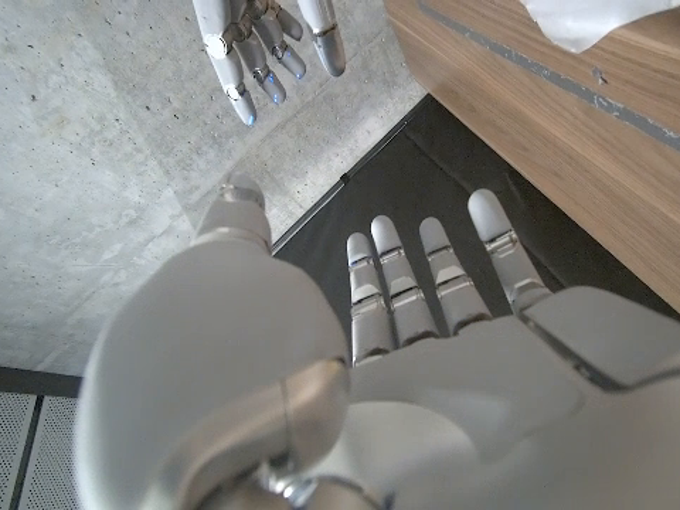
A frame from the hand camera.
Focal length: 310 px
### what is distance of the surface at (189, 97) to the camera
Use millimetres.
approx. 806 millimetres

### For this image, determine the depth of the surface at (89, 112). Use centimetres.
approx. 77.4 centimetres

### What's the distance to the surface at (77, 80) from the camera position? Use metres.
approx. 0.732 metres

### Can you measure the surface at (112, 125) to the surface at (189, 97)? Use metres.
approx. 0.178 metres

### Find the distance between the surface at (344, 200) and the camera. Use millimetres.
approx. 949 millimetres

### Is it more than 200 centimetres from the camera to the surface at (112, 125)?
nope

